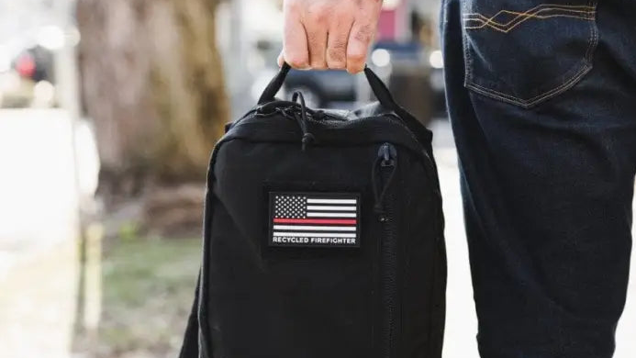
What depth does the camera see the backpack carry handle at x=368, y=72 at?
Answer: Approximately 162.6 centimetres
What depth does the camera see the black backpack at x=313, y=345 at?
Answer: Approximately 157.0 centimetres
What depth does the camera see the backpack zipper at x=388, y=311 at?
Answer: Approximately 156.6 centimetres
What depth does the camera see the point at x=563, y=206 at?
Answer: Approximately 141.1 centimetres
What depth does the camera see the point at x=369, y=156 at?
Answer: Approximately 156.5 centimetres
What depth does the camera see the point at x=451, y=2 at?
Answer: Approximately 147.1 centimetres
